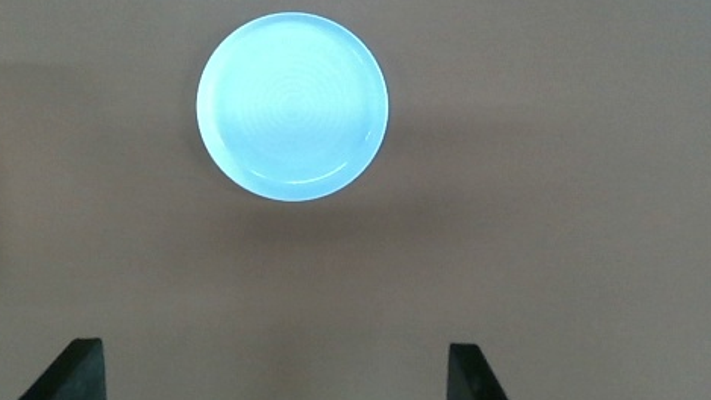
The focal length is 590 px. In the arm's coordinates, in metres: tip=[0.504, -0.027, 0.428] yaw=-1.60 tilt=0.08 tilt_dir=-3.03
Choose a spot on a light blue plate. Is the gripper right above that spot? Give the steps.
Light blue plate: pixel (291, 103)
Going straight down, the gripper lands at: (300, 119)
Gap right in the image ≈ -0.007 m
Gap up in the image ≈ 0.016 m
Image right, in the arm's axes = (cos(yaw), sin(yaw)) = (cos(-1.60), sin(-1.60)) = (-0.029, -1.000)
Image up, in the arm's axes = (-sin(yaw), cos(yaw)) = (1.000, -0.029)
Move = gap right × image right + gap up × image up = -0.007 × (-0.029, -1.000) + 0.016 × (1.000, -0.029) = (0.016, 0.007) m
New position = tip + move = (0.504, -0.027) + (0.016, 0.007) = (0.520, -0.020) m
Distance to move = √(0.016² + 0.007²) = 0.017 m
Lined up (within 0.02 m)? 0.017 < 0.02, so yes
